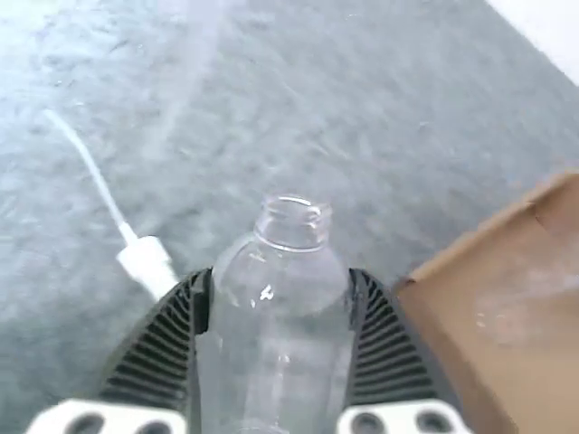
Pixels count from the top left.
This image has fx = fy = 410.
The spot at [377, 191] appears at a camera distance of 29.7 cm.
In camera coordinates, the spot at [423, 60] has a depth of 36.7 cm.
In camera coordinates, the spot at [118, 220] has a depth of 25.4 cm.
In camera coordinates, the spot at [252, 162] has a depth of 28.7 cm.
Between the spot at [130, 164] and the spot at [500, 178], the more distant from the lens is the spot at [500, 178].
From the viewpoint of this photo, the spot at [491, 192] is 31.6 cm away.
